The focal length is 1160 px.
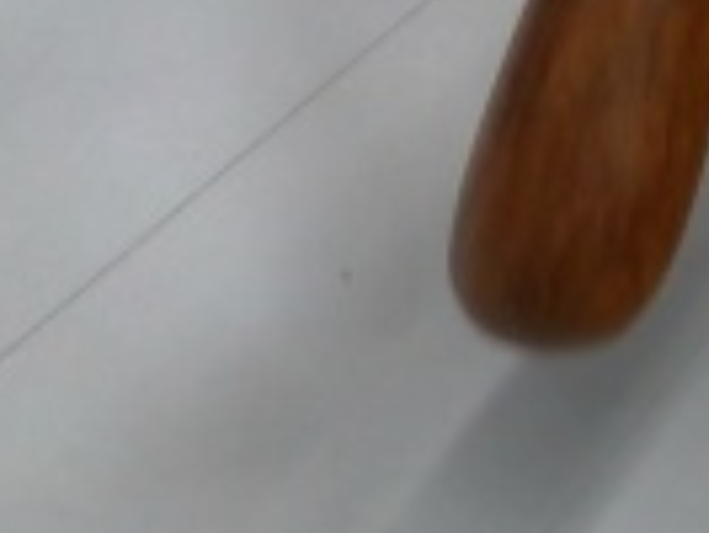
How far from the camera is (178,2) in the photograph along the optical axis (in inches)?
9.91

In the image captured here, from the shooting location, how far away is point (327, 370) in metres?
0.21

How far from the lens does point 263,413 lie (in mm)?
206

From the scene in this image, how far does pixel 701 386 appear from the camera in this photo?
0.22m

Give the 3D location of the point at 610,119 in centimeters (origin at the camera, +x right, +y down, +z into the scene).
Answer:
(3.2, -1.8, 14.9)

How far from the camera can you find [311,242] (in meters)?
0.23

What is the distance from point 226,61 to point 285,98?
0.049 ft

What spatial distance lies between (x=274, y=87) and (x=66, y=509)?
99 mm

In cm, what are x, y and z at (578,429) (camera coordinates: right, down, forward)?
(4.1, 3.0, 21.3)

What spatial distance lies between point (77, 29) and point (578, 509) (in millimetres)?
139

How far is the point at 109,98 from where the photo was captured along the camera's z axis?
23.6 cm

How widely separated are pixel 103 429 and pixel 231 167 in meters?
0.06

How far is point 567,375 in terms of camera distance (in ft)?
0.72

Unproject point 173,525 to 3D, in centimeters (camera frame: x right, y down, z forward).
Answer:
(-3.1, 4.4, 19.2)

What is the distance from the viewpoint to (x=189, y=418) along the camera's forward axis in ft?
0.67

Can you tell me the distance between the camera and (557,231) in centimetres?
15.2

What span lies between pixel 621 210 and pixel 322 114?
103 mm

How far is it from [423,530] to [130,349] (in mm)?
62
